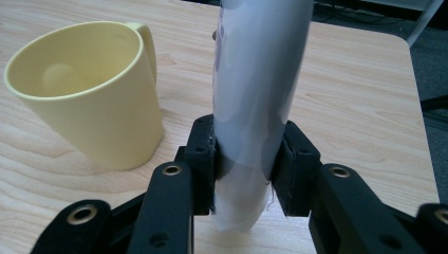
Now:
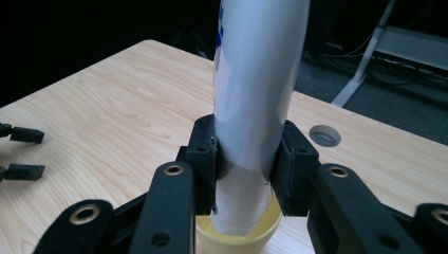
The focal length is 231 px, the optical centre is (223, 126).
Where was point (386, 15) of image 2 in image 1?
out of view
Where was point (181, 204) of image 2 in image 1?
on the gripper
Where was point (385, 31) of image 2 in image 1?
out of view
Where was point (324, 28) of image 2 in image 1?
out of view
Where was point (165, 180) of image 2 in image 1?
on the gripper
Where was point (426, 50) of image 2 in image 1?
out of view
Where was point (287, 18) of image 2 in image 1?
moved
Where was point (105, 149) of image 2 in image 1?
out of view
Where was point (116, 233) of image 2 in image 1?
on the gripper
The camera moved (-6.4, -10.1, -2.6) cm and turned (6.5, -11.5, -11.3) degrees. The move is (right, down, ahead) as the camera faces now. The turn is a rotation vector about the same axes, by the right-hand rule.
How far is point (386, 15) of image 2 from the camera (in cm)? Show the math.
Same point in image 1: out of view, so can't triangulate
Depth: about 122.9 cm
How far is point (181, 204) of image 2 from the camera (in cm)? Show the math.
Same point in image 1: it moves with the camera, so can't triangulate
Depth: about 5.8 cm
